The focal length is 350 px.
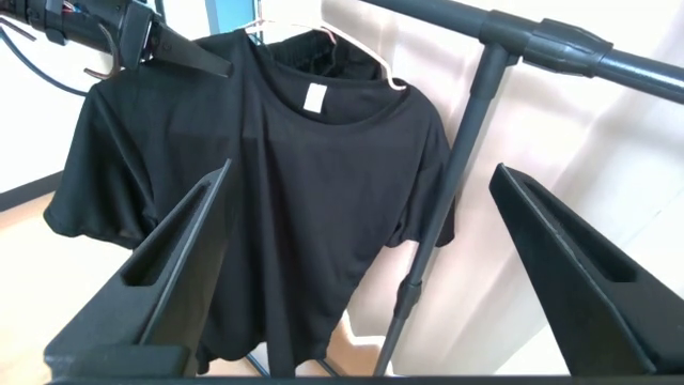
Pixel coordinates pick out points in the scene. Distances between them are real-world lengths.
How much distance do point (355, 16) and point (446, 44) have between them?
6.56 inches

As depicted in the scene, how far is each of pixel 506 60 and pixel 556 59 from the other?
0.126ft

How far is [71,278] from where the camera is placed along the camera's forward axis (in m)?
1.303

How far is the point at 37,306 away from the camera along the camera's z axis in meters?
1.213

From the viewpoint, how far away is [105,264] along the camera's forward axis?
4.471ft

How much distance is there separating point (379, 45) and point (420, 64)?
0.262ft

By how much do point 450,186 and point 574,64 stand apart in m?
0.156

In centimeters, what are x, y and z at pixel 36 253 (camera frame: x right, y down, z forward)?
(-122.1, 25.7, 137.0)

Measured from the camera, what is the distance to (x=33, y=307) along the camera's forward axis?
3.975ft

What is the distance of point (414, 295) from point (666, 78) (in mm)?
367

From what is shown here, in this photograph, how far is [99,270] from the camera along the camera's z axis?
1.345m

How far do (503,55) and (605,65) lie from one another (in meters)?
0.070

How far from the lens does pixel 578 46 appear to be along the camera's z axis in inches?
9.36

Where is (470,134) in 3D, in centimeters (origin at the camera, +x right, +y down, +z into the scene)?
(12.7, -5.4, 32.6)

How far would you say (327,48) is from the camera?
53.6 centimetres

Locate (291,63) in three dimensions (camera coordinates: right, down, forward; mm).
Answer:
(-72, -198, 533)

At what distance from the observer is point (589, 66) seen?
0.783ft

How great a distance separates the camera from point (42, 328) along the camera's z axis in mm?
1160
